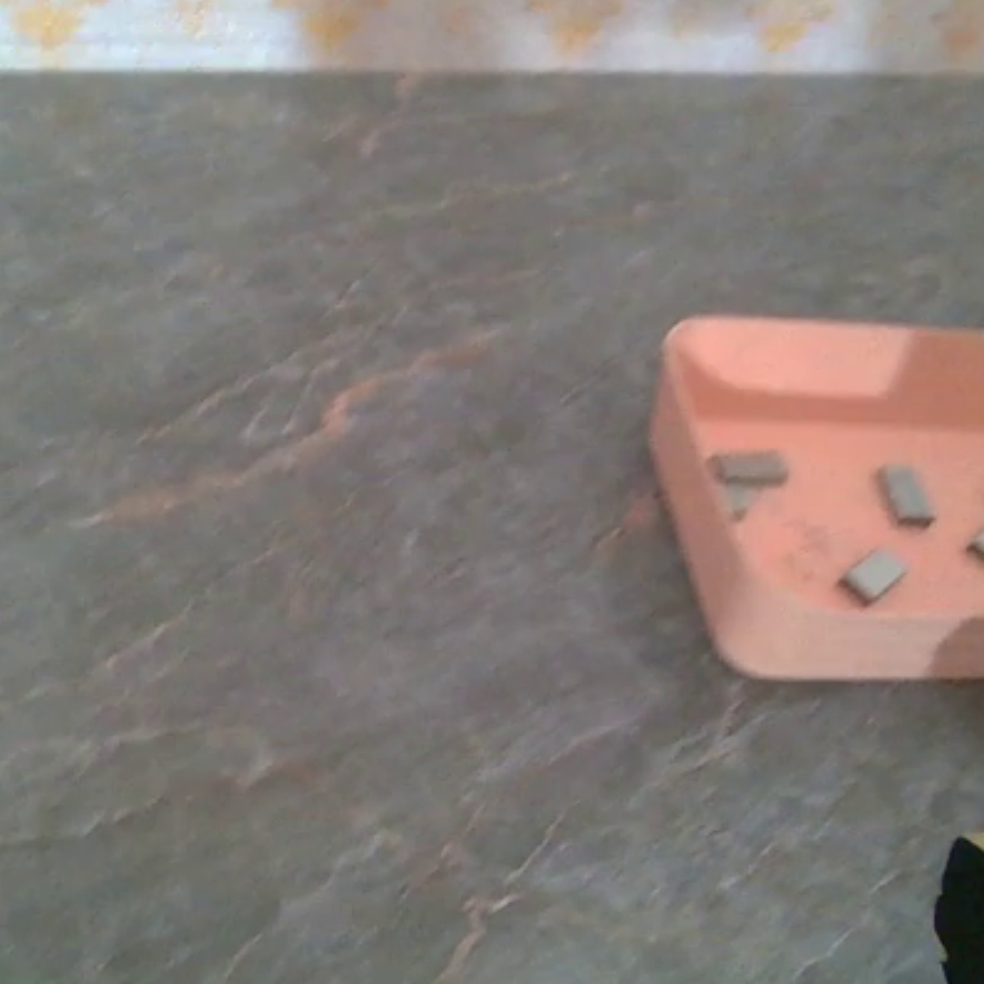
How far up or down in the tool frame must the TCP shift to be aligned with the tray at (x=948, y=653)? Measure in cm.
Down 8.5 centimetres.

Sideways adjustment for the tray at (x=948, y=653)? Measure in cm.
Right 14.6 centimetres.

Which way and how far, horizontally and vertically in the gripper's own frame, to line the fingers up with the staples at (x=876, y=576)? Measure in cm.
Right 14.1 centimetres, down 8.2 centimetres.

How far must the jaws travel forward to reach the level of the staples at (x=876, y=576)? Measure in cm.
21.7 centimetres.

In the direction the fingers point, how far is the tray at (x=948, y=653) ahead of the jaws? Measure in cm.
17.5 centimetres.

